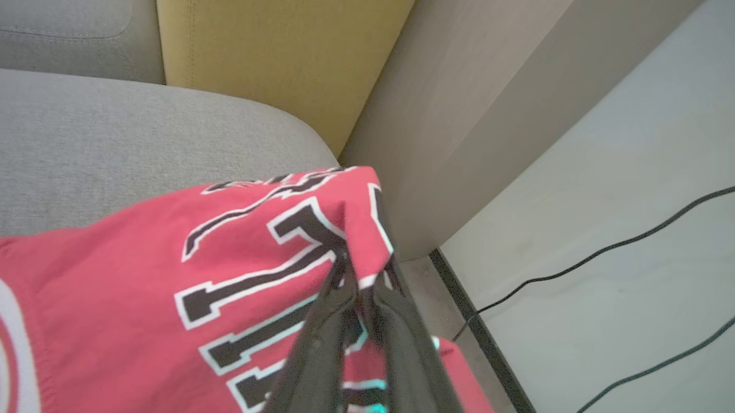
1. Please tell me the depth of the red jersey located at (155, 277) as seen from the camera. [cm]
I'd say 12.4 centimeters.
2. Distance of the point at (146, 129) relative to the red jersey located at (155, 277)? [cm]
roughly 19.9 centimeters
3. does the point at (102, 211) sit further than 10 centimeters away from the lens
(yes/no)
yes
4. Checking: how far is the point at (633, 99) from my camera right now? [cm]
About 49.3 centimeters.
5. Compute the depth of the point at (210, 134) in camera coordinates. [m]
That's 0.296 meters.
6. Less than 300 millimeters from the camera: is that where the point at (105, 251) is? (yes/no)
yes
